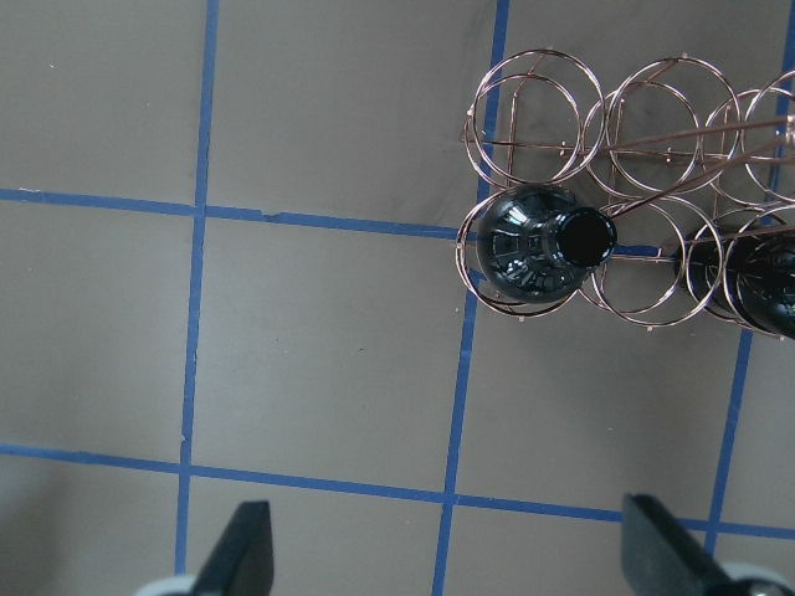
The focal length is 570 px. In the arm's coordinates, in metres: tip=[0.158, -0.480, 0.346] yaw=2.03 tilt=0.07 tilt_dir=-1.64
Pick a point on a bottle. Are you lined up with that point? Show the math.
Bottle: at (542, 242)
Spot straight below the gripper: (437, 340)
Gap right in the picture ≈ 0.049 m
Gap up in the picture ≈ 0.077 m
Picture right, in the arm's axes = (cos(yaw), sin(yaw)) = (cos(2.03), sin(2.03)) = (-0.443, 0.896)
Picture up, in the arm's axes = (-sin(yaw), cos(yaw)) = (-0.896, -0.443)
Move = gap right × picture right + gap up × picture up = 0.049 × (-0.443, 0.896) + 0.077 × (-0.896, -0.443) = (-0.091, 0.010) m
Target = tip + move = (0.158, -0.480) + (-0.091, 0.010) = (0.067, -0.470) m
Length of the move = √((-0.091)² + 0.010²) = 0.092 m
Lined up (within 0.02 m)? 0.092 ≥ 0.02, so no
